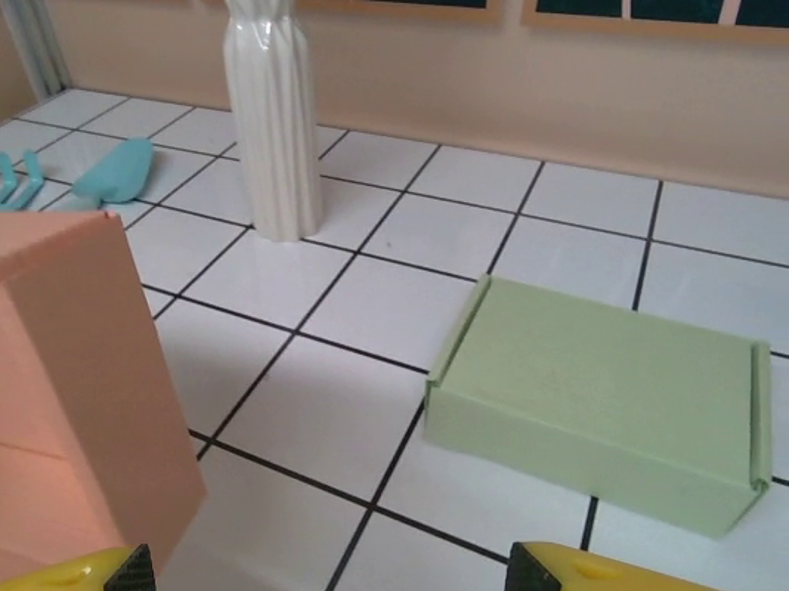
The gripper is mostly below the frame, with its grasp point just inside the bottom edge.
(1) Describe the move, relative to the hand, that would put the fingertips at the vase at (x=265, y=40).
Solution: left 0.035 m, up 0.090 m, forward 0.349 m
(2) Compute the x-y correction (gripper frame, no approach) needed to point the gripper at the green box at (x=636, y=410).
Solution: right 0.151 m, down 0.073 m
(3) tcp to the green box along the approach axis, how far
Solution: 0.171 m
